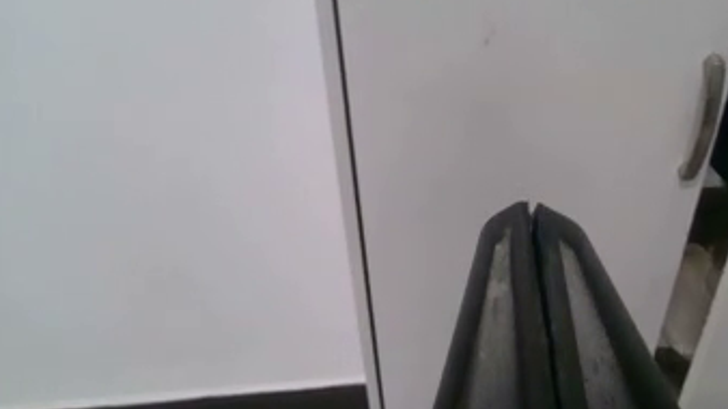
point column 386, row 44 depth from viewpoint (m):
0.342
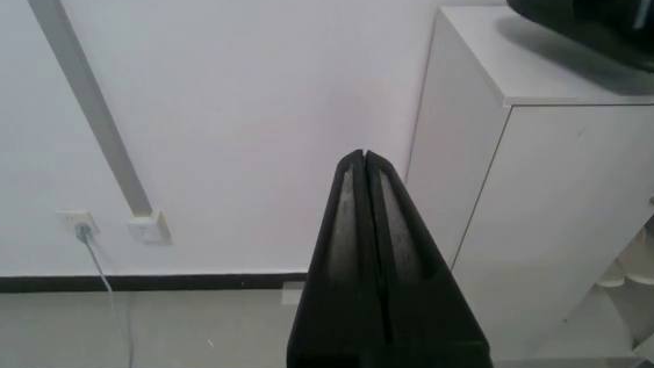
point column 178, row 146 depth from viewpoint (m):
0.630
